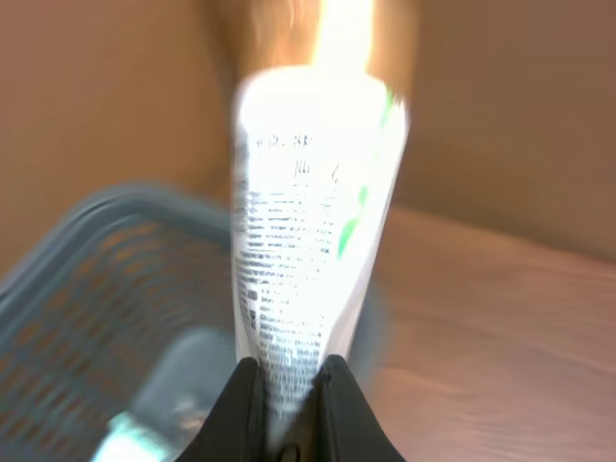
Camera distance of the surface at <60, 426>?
Depth: 41.0 centimetres.

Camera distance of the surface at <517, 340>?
Depth: 55.5 centimetres.

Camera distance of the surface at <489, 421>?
Depth: 50.1 centimetres.

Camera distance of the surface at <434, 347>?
Depth: 55.8 centimetres.

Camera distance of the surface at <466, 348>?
Depth: 55.4 centimetres.

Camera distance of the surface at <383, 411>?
Depth: 51.5 centimetres.

